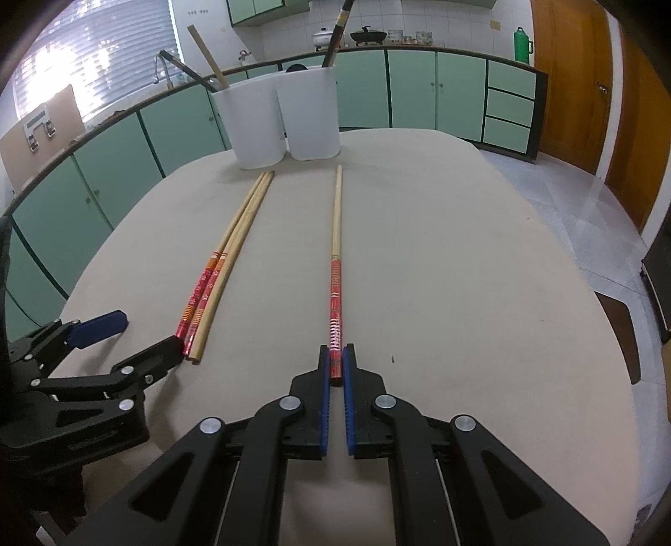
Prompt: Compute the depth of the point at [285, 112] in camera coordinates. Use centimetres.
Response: approximately 25.2 centimetres

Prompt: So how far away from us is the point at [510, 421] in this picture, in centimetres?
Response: approximately 9.0 centimetres

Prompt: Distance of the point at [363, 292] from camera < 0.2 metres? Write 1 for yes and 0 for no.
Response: 1

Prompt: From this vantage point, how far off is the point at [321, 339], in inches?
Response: approximately 5.4 inches

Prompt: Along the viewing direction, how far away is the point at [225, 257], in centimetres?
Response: approximately 18.8 centimetres

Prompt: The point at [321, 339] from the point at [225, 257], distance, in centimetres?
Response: approximately 10.7 centimetres

